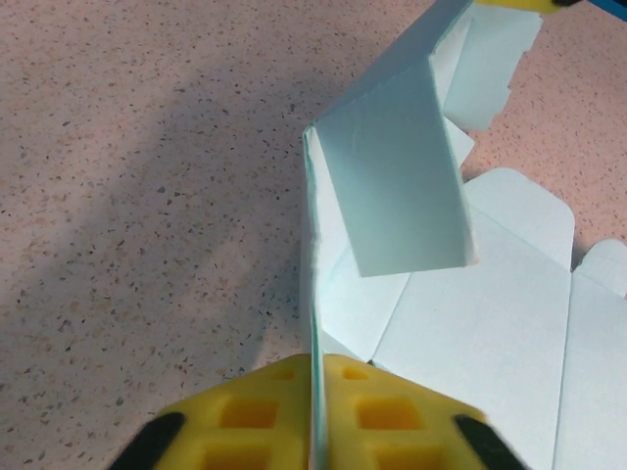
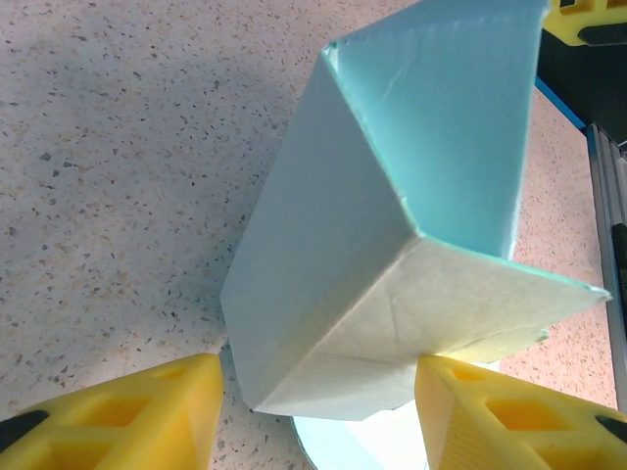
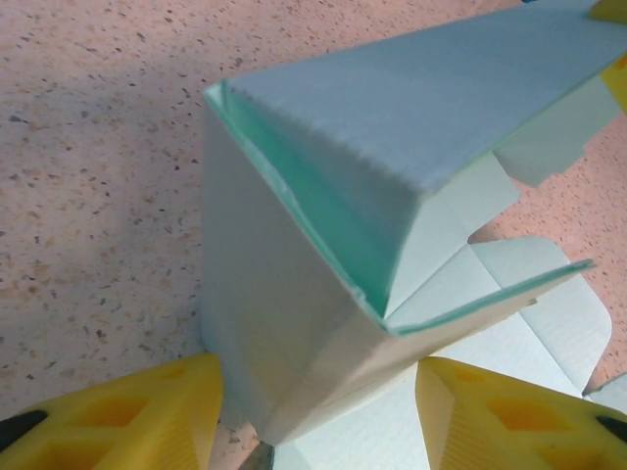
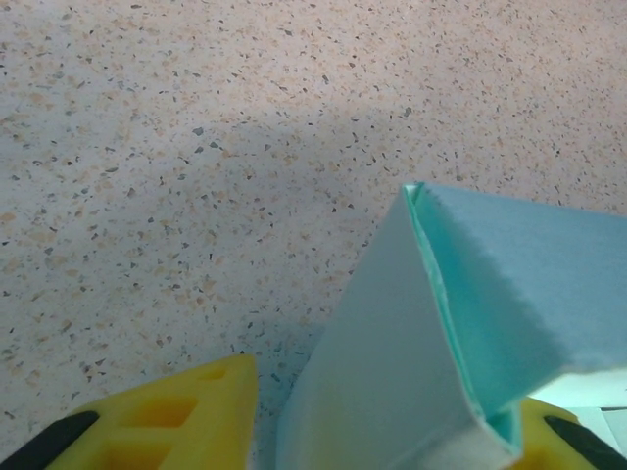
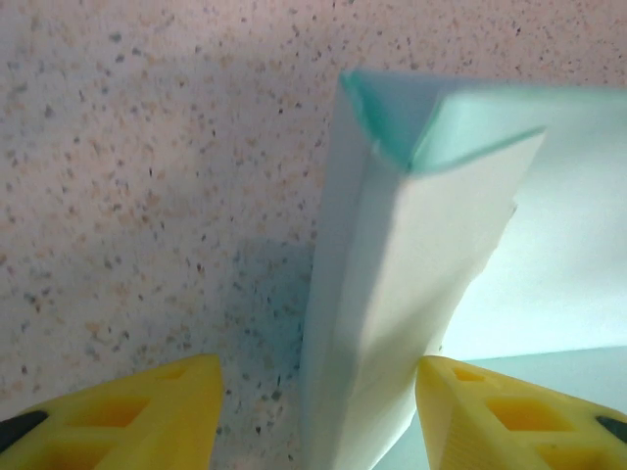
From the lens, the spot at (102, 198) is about 5 inches away.
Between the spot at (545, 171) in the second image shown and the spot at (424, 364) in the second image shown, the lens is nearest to the spot at (424, 364) in the second image shown.
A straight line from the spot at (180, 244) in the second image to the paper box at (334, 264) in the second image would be 5 inches long.
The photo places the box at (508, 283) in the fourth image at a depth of 2 inches.
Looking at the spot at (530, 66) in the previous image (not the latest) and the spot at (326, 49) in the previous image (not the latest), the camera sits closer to the spot at (326, 49) in the previous image (not the latest).
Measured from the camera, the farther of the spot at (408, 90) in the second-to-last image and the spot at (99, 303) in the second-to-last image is the spot at (408, 90) in the second-to-last image.
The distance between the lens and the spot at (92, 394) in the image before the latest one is 5 inches.
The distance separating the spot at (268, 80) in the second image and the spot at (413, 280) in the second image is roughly 9 inches.
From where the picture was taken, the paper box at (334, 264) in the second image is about 3 inches away.
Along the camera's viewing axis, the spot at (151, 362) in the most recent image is 5 inches out.
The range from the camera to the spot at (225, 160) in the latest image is 6 inches.
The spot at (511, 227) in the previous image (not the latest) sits 3 inches from the camera.
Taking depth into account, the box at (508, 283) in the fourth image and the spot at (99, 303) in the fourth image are 5 inches apart.
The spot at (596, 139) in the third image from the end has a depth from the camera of 14 inches.
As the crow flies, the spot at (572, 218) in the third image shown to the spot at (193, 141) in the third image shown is 11 inches.
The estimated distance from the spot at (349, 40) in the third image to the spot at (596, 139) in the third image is 11 inches.
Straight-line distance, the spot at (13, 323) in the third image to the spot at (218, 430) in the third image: 3 inches.
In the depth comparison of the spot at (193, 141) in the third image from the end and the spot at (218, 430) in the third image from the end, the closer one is the spot at (218, 430) in the third image from the end.
